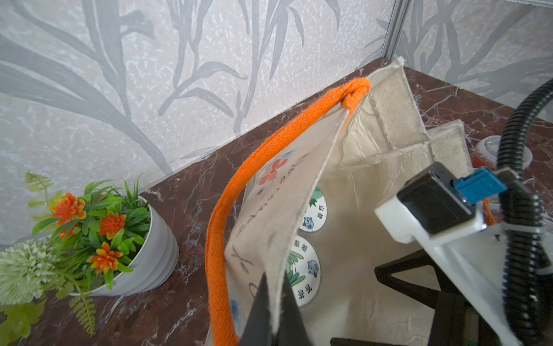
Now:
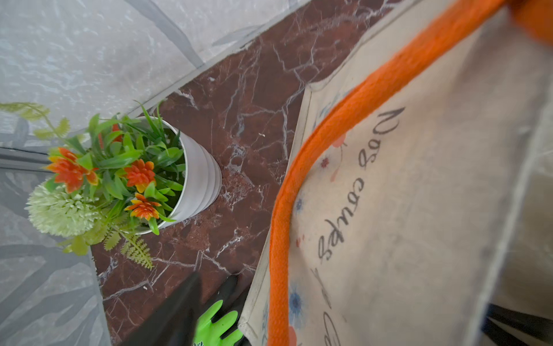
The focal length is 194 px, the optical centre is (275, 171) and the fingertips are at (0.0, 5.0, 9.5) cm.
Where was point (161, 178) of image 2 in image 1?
[128, 231]
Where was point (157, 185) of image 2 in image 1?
[124, 234]
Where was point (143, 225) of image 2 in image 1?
[97, 282]
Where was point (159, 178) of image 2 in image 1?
[126, 231]
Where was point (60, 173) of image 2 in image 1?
[61, 208]
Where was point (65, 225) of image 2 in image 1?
[17, 284]
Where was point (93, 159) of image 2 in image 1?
[86, 203]
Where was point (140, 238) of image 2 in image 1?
[90, 297]
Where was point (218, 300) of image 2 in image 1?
out of view
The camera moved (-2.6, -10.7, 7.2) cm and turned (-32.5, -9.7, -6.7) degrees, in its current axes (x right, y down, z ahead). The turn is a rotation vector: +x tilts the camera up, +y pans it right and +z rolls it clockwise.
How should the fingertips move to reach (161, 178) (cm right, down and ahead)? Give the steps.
Match in image 1: (128, 231)
Lens distortion: small
Corrected for the turn = (128, 231) rotated by (32.5, 9.7, 6.7) degrees = (174, 103)
Shift in y = 103 − 178 = -75 px
Pixels from centre = 103 − 171 = -68 px
Depth = (focal length × move down − pixels from centre × move ahead) ÷ shift = (194 × (-10.7) − (-68) × 7.2) ÷ (-75) = (-2075.8 − (-489.6)) ÷ (-75) = -1586.2 ÷ (-75) = 21.1 cm
Right of the camera ≈ -12.4 cm
Down from the camera ≈ 0.6 cm
Offset = (right, down, depth) − fingertips = (-12.4, 0.6, 21.1) − (0.0, 5.0, 9.5) = (-12.4, -4.4, 11.6) cm
Between the fingers? no
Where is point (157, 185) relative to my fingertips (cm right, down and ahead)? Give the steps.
Match in image 1: (124, 234)
Lens distortion: small
Corrected for the turn = (124, 234) rotated by (32.5, 9.7, 6.7) degrees = (171, 105)
Shift in y = 105 − 185 = -80 px
Pixels from centre = 105 − 171 = -66 px
Depth = (focal length × move down − pixels from centre × move ahead) ÷ shift = (194 × (-10.7) − (-66) × 7.2) ÷ (-80) = (-2075.8 − (-475.2)) ÷ (-80) = -1600.6 ÷ (-80) = 20.0 cm
Right of the camera = (x − centre x) × depth ÷ focal length = (157 − 275) × 20.0 ÷ 194 = -12.2 cm
Down from the camera = (y − centre y) × depth ÷ focal length = (185 − 171) × 20.0 ÷ 194 = 1.4 cm
Offset = (right, down, depth) − fingertips = (-12.2, 1.4, 20.0) − (0.0, 5.0, 9.5) = (-12.2, -3.6, 10.5) cm
Between the fingers? no
